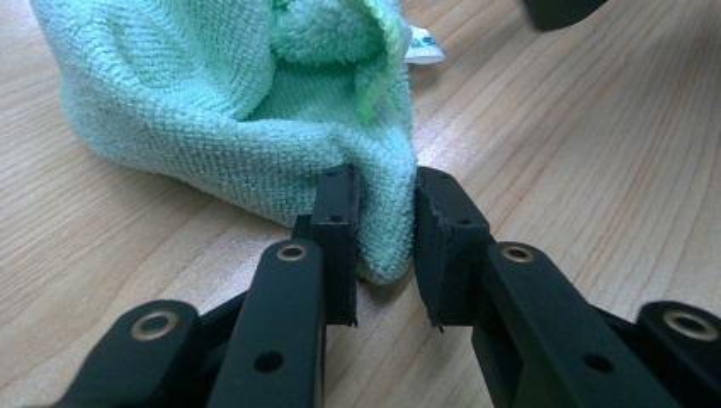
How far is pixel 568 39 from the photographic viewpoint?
0.165 metres

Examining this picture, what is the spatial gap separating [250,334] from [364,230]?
0.047m

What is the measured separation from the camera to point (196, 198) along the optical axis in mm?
117

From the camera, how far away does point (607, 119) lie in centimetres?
14.3

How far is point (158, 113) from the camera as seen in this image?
0.287 feet

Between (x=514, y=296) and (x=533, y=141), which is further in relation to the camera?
(x=533, y=141)

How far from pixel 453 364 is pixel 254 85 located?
9.6cm

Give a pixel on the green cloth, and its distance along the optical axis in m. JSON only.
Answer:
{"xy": [257, 111], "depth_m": 0.117}

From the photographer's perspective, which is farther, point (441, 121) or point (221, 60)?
point (441, 121)

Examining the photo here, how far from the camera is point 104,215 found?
0.112 meters

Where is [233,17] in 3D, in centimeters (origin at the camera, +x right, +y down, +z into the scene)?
(-3.4, -5.0, 9.9)

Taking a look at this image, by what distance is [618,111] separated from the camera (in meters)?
0.146

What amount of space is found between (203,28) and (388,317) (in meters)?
0.097

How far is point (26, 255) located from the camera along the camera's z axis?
0.344 ft

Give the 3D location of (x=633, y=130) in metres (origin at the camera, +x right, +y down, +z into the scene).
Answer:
(0.106, -0.028, 0.141)

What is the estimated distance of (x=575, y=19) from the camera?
98 mm

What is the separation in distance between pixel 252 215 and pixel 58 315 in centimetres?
5.7

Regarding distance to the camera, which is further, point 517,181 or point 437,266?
point 517,181
